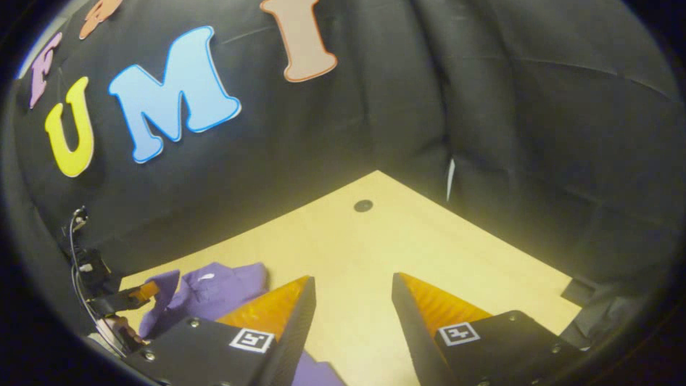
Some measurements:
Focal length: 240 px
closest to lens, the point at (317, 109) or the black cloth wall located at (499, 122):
black cloth wall located at (499, 122)
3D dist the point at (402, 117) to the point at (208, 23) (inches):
26.7
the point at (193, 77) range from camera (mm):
436
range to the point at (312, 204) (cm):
76.0
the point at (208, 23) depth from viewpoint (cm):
37.4
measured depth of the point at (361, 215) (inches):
25.2
